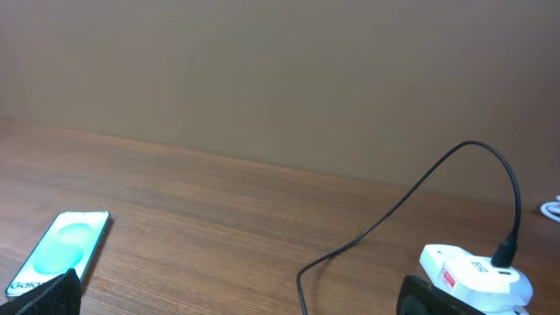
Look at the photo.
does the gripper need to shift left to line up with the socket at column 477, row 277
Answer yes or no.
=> no
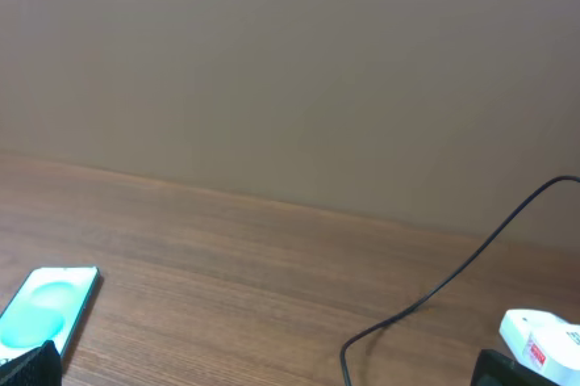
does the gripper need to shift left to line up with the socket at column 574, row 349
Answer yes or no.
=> no
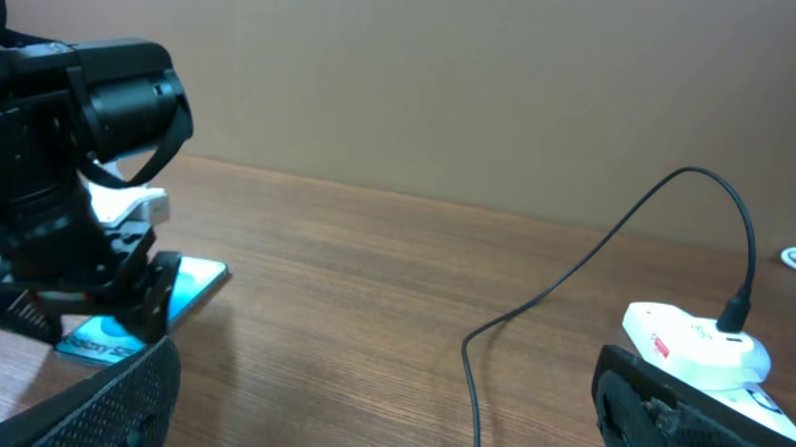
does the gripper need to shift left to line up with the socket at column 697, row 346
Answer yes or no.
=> no
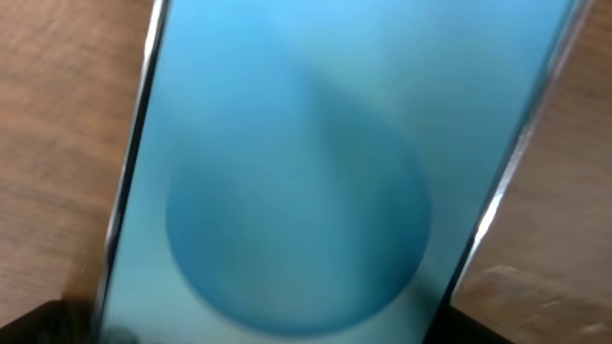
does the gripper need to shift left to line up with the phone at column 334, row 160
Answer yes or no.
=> no
